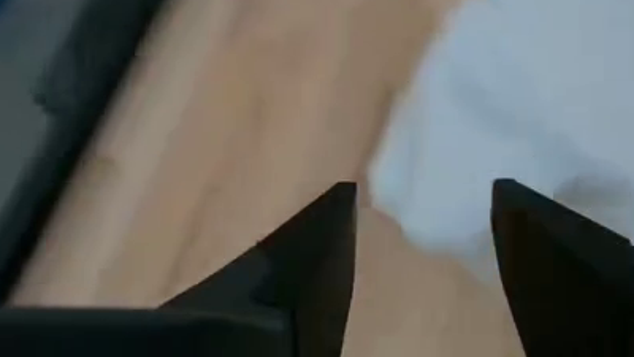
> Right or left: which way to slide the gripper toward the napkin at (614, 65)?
right
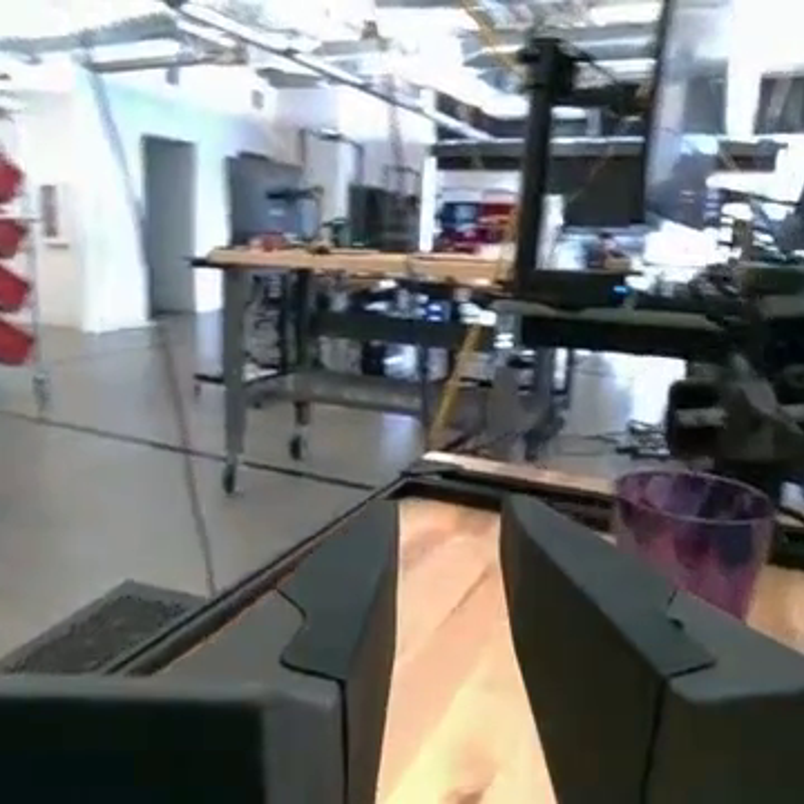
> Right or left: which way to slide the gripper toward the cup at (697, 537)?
right
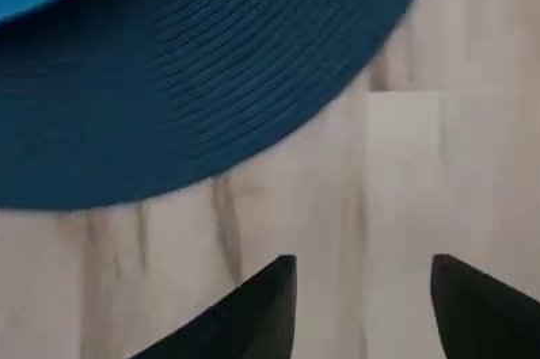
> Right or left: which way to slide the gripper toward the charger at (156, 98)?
left
